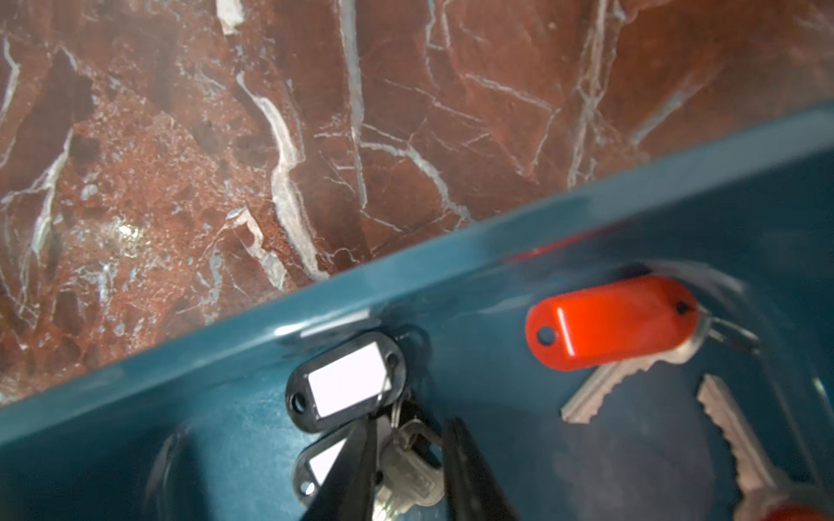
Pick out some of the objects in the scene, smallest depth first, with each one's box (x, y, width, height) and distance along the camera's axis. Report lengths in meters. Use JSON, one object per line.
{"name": "red key tag", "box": [525, 275, 174, 96], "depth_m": 0.088}
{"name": "black key tag", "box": [285, 332, 122, 101], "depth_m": 0.091}
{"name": "black key tag", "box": [292, 424, 59, 83], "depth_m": 0.092}
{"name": "silver key", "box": [561, 309, 151, 115], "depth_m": 0.093}
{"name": "silver key", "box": [373, 419, 71, 102], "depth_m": 0.094}

